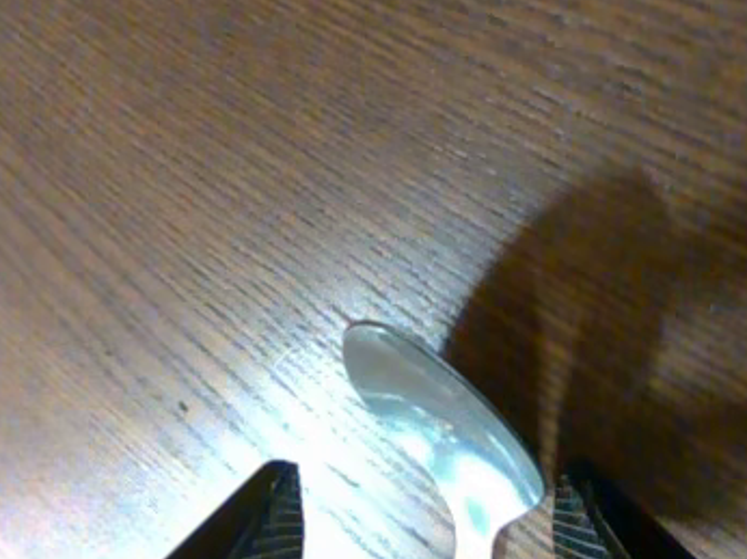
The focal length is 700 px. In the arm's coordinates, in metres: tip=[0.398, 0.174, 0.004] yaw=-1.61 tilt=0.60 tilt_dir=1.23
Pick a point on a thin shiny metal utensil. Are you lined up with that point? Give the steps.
Thin shiny metal utensil: at (430, 408)
Going straight down, the gripper lands at: (463, 463)
Offset right in the image ≈ -0.005 m
Offset up in the image ≈ 0.007 m
Image right, in the arm's axes = (cos(yaw), sin(yaw)) = (cos(-1.61), sin(-1.61)) = (-0.039, -0.999)
Image up, in the arm's axes = (-sin(yaw), cos(yaw)) = (0.999, -0.039)
Move = offset right · image right + offset up · image up = -0.005 · (-0.039, -0.999) + 0.007 · (0.999, -0.039) = (0.007, 0.005) m
New position = tip + move = (0.398, 0.174) + (0.007, 0.005) = (0.405, 0.179) m
Length of the move = √(0.007² + 0.005²) = 0.009 m
Lined up (within 0.02 m)? 0.009 < 0.02, so yes
